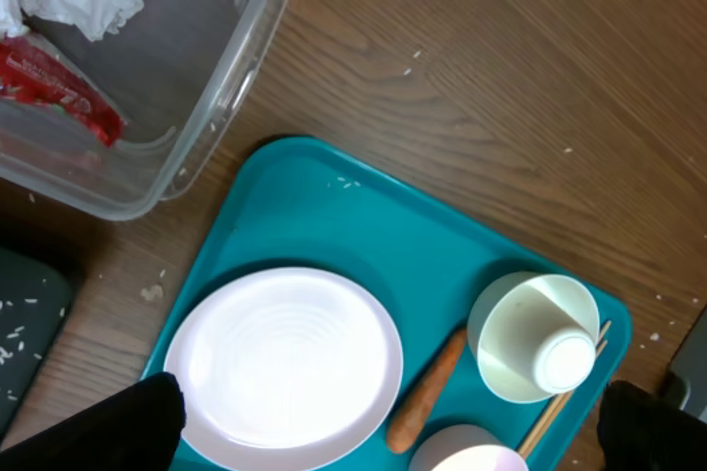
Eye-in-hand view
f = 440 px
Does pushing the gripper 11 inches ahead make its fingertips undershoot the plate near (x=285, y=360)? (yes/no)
No.
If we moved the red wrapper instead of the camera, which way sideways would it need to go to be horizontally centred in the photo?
Right.
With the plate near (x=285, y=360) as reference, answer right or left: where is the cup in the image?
Right.
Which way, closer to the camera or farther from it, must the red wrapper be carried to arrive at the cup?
Farther.
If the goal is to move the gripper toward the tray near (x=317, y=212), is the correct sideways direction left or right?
Left.
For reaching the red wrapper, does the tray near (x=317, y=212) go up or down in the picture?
Up.
